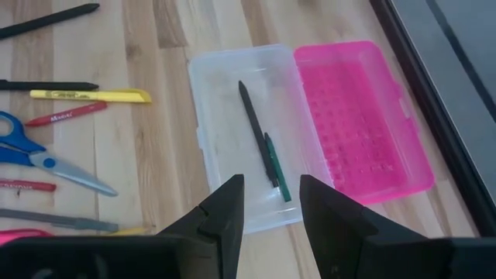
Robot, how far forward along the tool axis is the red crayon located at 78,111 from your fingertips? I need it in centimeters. 19.7
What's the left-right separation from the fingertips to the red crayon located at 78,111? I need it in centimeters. 21.4 left
